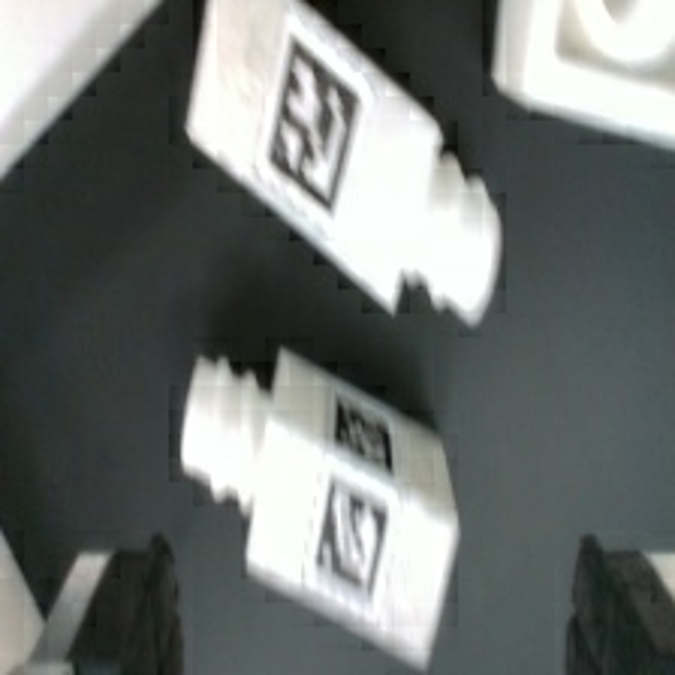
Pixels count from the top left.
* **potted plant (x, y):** potted plant not found
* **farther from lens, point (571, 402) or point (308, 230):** point (571, 402)
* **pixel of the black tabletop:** (122, 302)
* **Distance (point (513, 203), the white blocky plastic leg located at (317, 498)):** 8.5 cm
